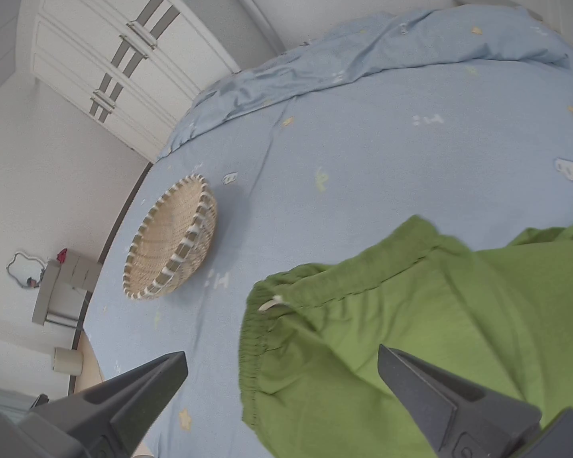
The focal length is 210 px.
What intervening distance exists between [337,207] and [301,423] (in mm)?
260

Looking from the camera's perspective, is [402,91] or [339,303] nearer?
[339,303]

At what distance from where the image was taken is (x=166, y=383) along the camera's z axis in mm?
60

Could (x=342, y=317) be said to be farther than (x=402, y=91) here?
No

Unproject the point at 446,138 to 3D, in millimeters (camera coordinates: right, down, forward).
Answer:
(232, -136, 248)

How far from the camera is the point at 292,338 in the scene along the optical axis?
203mm

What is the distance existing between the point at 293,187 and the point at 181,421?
432mm

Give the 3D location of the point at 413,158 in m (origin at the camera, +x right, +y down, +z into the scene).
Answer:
(0.177, -0.102, 0.261)

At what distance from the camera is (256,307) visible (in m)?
0.21

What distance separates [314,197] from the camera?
1.025 ft

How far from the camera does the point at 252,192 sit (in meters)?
0.40

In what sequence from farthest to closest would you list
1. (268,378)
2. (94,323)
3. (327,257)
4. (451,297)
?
(94,323)
(327,257)
(268,378)
(451,297)

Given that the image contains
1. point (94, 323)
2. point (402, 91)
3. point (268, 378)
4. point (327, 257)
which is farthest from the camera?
point (94, 323)

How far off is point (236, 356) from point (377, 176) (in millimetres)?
316

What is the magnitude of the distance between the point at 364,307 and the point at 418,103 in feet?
1.21

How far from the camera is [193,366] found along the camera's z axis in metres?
0.27

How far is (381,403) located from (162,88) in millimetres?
1740

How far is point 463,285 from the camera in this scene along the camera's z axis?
0.11 meters

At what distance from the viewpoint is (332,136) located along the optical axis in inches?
14.30

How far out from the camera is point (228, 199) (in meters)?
0.43

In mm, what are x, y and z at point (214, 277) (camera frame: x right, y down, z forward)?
(-123, 82, 334)

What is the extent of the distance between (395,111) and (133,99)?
5.817ft

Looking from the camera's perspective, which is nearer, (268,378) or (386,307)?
(386,307)
